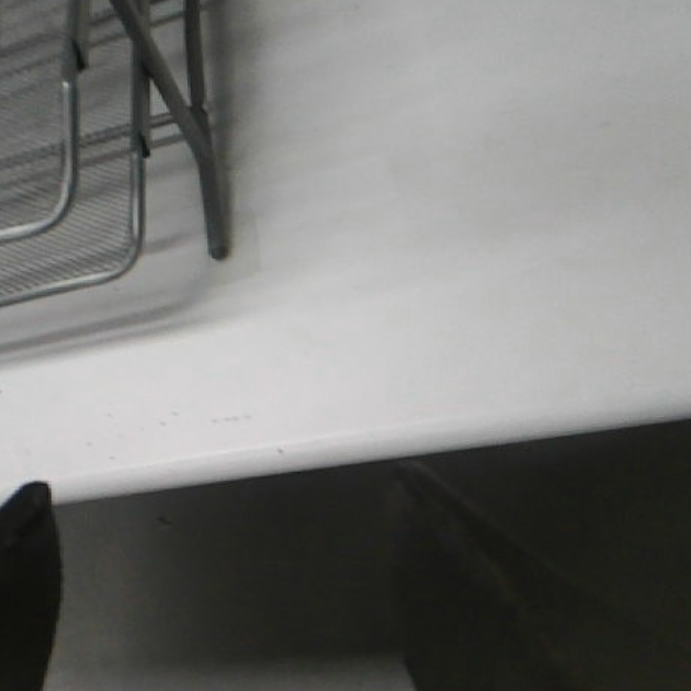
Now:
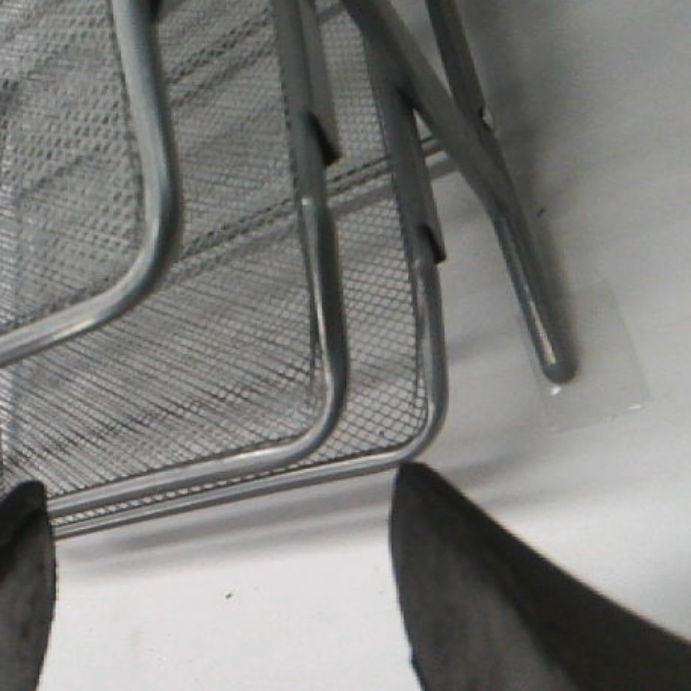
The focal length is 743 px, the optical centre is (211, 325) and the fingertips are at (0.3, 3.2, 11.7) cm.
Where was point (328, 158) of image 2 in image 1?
[81, 67]
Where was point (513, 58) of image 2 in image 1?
[230, 80]
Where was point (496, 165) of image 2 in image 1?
[201, 130]
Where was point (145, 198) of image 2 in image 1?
out of view
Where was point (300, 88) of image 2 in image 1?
[71, 25]
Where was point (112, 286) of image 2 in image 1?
out of view
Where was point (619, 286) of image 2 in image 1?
[257, 210]
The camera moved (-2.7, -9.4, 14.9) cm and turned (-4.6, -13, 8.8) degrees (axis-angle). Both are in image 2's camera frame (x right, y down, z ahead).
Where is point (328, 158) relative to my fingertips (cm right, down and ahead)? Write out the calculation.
In image 1: (81, 67)
Lens distortion: small
Corrected for the turn = (81, 67) rotated by (4.6, 13, -8.8) degrees = (206, 15)
Disparity in y = 15 − 158 = -143 px
Pixels from centre = 15 − 325 = -310 px
Depth = (focal length × move down − pixels from centre × move ahead) ÷ disparity = (743 × (-9.4) − (-310) × 14.9) ÷ (-143) = (-6984.2 − (-4619)) ÷ (-143) = -2365.2 ÷ (-143) = 16.5 cm
Right of the camera = (x − centre x) × depth ÷ focal length = (328 − 211) × 16.5 ÷ 743 = 2.6 cm
Down from the camera = (y − centre y) × depth ÷ focal length = (158 − 325) × 16.5 ÷ 743 = -3.7 cm
From the fingertips = (right, down, depth) − fingertips = (2.6, -3.7, 16.5) − (0.3, 3.2, 11.7) = (2.3, -6.9, 4.8) cm
If I closed now, would that point be between the fingertips? no
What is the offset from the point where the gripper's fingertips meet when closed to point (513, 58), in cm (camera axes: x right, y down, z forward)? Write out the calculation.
In image 1: (230, 80)
Lens distortion: small
Corrected for the turn = (230, 80) rotated by (4.6, 13, -8.8) degrees = (360, -9)
Disparity in x = 360 − 513 = -153 px
Pixels from centre = 360 − 211 = 149 px
Depth = (focal length × move right − pixels from centre × move ahead) ÷ disparity = (743 × (-2.7) − 149 × 14.9) ÷ (-153) = (-2006.1 − 2220.1) ÷ (-153) = -4226.2 ÷ (-153) = 27.6 cm
Right of the camera ≈ 11.1 cm
Down from the camera ≈ -9.8 cm
From the fingertips = (right, down, depth) − fingertips = (11.1, -9.8, 27.6) − (0.3, 3.2, 11.7) = (10.8, -13.0, 15.9) cm
If I closed now, would that point be between the fingertips? no
